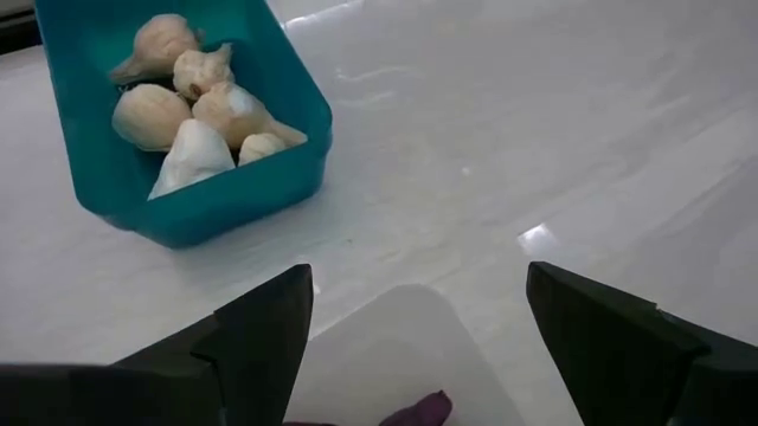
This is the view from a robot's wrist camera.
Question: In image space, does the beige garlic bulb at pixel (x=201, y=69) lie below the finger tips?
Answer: no

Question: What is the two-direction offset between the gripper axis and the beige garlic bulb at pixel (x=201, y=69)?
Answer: left: 13.1 centimetres, up: 6.1 centimetres

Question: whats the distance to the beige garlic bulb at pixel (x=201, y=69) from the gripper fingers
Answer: ~22.8 centimetres

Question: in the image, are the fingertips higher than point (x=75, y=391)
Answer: yes

